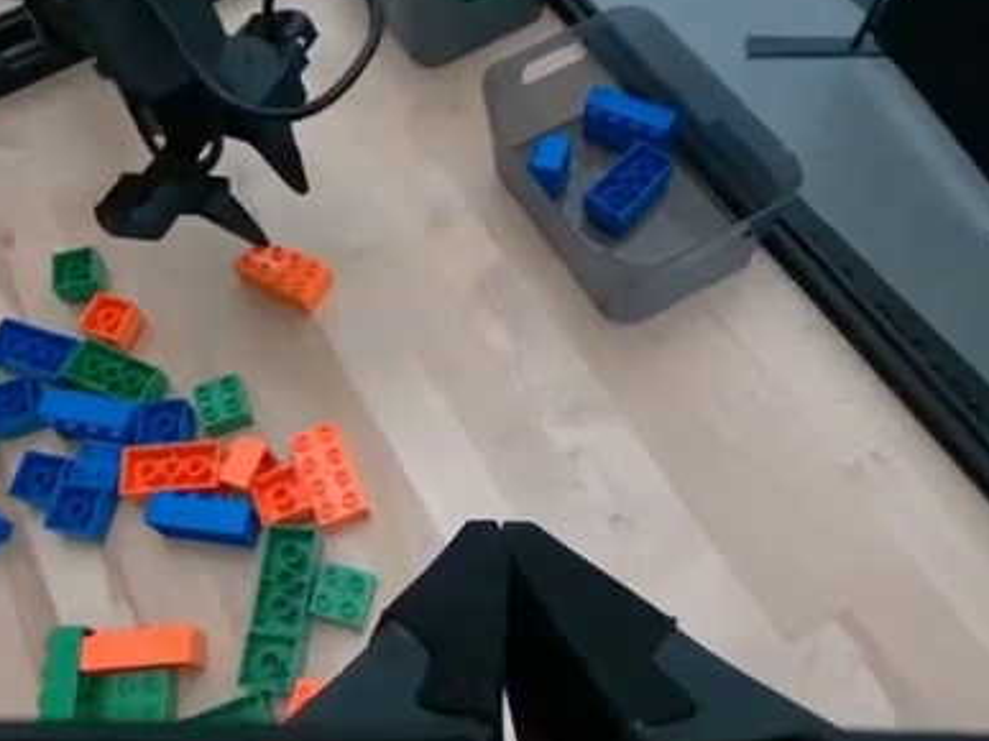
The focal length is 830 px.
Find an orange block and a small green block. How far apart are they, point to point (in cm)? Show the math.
Orange block: at (113, 323), depth ≈ 57.9 cm
Small green block: at (223, 392), depth ≈ 55.6 cm
Gap across the image ≈ 9.6 cm
Depth gap = 57.9 - 55.6 = 2.3 cm
Distance = √(gap across the image² + depth gap²) = √(9.6² + 2.3²) = 9.9 cm
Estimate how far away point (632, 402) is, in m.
0.55
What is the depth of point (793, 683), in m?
0.47
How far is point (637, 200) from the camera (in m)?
0.58
